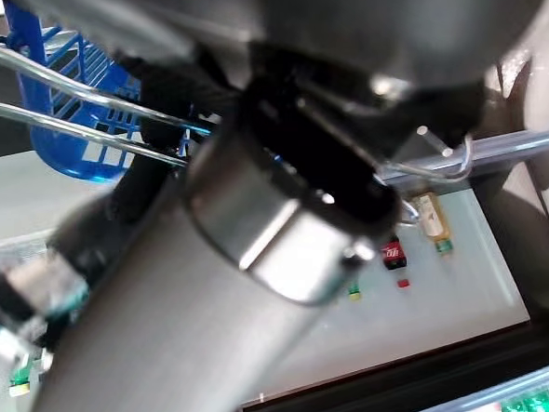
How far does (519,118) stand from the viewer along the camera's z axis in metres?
0.850

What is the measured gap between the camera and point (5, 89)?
2.003ft

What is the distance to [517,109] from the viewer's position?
850 millimetres

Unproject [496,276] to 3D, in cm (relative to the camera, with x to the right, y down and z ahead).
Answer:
(59.6, 19.0, 74.7)

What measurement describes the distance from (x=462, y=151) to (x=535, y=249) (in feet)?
1.976

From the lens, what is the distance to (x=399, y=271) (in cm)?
74.9

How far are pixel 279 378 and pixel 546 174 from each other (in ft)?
3.144

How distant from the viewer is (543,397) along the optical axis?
545 millimetres

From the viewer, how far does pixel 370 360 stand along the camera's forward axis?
0.663 meters

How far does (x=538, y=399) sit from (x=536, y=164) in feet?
2.171

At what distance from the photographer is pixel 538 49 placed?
75.9 cm

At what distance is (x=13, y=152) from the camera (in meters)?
0.775

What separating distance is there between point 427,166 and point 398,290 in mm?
349

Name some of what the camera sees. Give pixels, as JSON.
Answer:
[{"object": "wire handles", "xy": [80, 129]}]

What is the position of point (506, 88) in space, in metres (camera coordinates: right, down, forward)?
(0.708, -0.358, 0.867)
